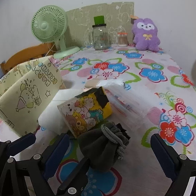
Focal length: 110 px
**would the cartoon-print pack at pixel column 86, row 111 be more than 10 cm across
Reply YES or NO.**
NO

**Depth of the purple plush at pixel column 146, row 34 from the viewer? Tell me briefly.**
Approximately 40.7 cm.

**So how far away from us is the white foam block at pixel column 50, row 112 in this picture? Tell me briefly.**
About 16.4 cm.

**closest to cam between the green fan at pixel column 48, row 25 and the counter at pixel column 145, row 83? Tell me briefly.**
That would be the counter.

